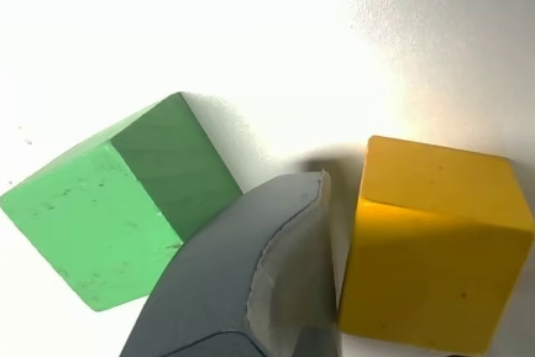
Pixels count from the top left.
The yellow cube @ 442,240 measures 0.038 meters across.
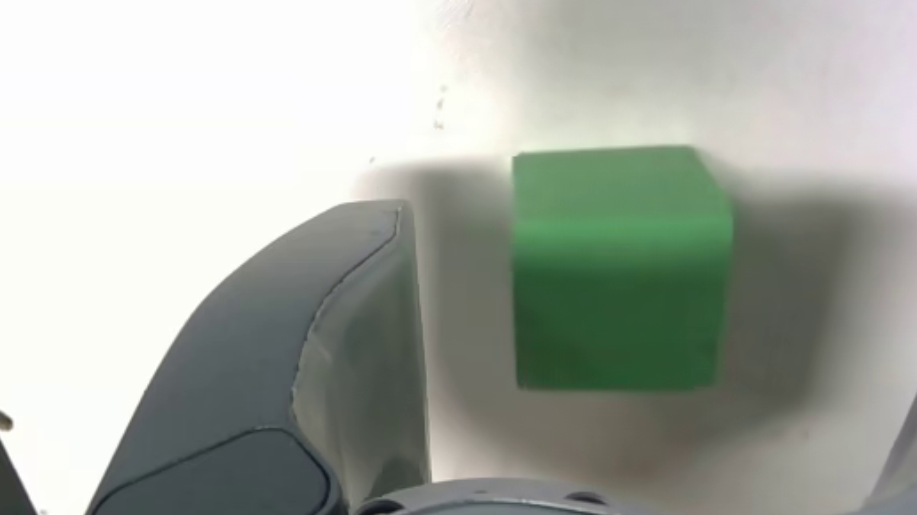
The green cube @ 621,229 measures 0.039 meters across.
